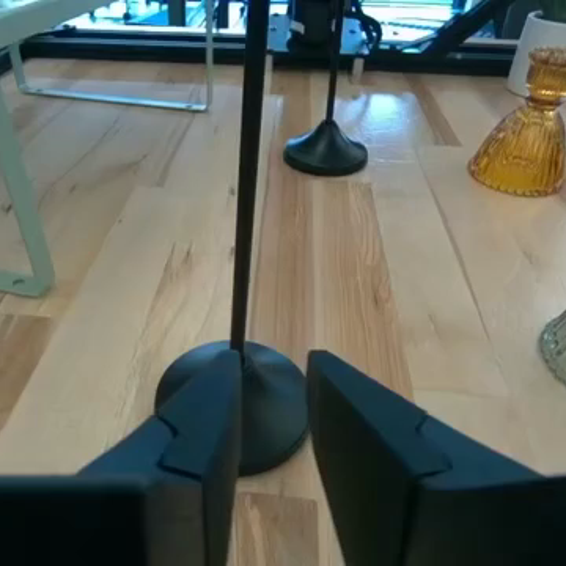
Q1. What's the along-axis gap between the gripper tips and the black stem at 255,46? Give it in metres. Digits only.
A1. 0.059

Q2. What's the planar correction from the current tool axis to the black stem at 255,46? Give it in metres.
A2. 0.003 to the left, 0.070 up

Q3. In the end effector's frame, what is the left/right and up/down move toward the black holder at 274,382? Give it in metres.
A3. 0.009 to the right, 0.059 down

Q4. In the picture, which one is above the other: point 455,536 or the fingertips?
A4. the fingertips

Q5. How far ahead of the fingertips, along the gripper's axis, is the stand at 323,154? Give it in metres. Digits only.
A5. 0.329

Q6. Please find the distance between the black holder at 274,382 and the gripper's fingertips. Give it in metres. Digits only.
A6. 0.116

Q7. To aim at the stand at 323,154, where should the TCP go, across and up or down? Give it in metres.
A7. 0.064 to the right, 0.016 up

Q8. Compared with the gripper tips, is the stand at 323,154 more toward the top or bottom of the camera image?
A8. top

